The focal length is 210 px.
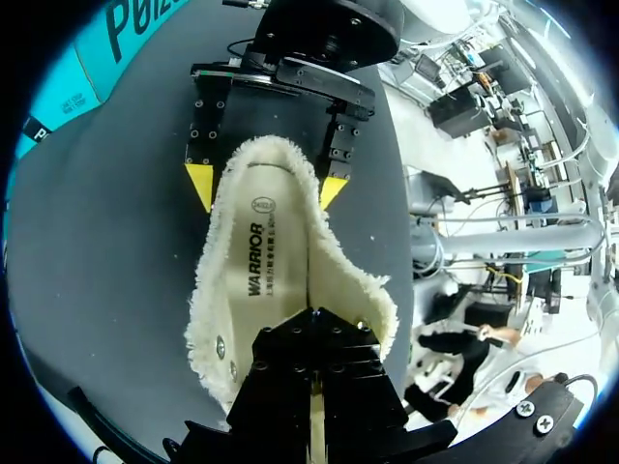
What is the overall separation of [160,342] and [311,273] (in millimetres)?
147

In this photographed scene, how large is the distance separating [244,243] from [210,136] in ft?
0.250

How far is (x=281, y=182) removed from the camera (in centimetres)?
14.8

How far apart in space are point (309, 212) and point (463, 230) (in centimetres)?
178.5

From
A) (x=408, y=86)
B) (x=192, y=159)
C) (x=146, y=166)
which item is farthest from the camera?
(x=408, y=86)

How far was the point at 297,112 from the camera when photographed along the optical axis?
0.186 m

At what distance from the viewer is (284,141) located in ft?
0.421

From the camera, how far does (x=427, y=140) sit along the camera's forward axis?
144.8 centimetres

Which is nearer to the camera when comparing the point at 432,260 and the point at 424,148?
the point at 432,260

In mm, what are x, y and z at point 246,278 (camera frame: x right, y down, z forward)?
(-49, 29, 137)

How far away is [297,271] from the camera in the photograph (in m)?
0.152

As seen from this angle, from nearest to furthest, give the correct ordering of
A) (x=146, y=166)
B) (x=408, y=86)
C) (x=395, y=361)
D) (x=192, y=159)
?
(x=192, y=159)
(x=146, y=166)
(x=395, y=361)
(x=408, y=86)

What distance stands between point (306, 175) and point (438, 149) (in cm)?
194.9

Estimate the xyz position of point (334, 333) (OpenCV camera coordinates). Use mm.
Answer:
(8, 42, 83)

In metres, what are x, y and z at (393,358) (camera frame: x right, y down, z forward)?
(0.099, 0.152, 0.213)

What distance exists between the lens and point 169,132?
13.5cm

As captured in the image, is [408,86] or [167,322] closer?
[167,322]

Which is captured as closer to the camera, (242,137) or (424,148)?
(242,137)

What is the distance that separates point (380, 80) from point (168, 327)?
0.421m

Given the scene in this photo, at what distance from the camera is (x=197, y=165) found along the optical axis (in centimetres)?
10.7

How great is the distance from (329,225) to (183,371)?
7.69 inches

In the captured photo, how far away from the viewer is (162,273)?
129mm

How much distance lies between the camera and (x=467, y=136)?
193.7 centimetres
